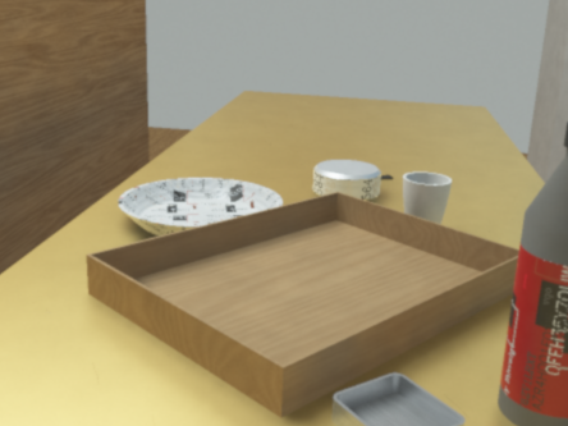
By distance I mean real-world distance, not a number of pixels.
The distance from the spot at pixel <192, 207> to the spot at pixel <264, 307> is 10 inches.
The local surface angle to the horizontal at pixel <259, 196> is 47°.
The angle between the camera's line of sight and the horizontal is 18°.
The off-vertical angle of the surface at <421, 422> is 90°.
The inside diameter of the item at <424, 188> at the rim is 2 inches.
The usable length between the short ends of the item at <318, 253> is 12 inches.
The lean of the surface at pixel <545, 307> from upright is 0°.
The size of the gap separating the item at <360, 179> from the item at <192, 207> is 3 inches.
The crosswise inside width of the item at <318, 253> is 9 inches.
